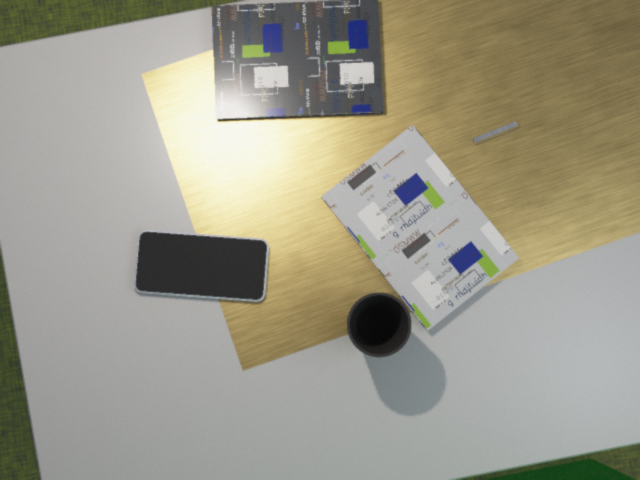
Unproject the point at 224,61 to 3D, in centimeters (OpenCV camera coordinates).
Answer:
(-10.6, -19.9, 134.4)

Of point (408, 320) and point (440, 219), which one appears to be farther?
point (440, 219)

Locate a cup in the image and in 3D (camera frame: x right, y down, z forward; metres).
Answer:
(379,324), at (0.066, 0.093, 1.333)

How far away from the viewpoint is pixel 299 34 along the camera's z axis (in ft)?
4.418

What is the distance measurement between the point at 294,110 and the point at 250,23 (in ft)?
0.360

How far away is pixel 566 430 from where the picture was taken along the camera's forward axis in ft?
4.361

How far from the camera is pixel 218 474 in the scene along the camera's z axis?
1325mm

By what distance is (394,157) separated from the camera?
1338 millimetres

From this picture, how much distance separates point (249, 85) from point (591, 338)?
47.1 centimetres

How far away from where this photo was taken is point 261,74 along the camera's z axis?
1343mm

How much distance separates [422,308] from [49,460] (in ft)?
1.451

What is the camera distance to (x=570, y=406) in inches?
52.40

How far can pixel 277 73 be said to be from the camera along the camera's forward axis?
1.343 m

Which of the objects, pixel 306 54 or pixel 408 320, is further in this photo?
pixel 306 54

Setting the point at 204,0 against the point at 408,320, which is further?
the point at 204,0

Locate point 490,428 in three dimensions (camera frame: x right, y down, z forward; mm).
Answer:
(188, 207, 1329)

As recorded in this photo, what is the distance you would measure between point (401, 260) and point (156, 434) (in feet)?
1.084

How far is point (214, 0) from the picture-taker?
232.7 centimetres
